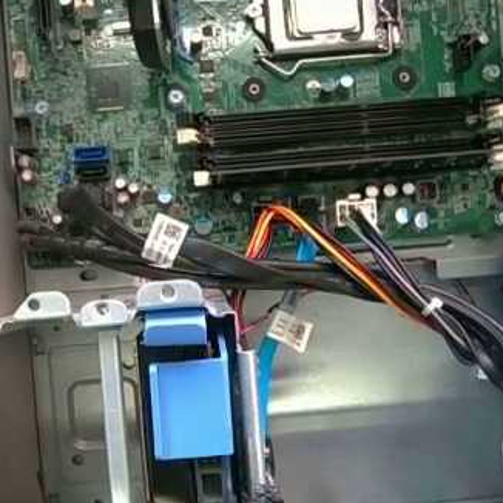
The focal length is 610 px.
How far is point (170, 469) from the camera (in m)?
0.169
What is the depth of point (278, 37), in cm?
29.8
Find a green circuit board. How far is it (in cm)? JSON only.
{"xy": [82, 88], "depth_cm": 30.2}
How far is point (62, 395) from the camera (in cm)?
31.9
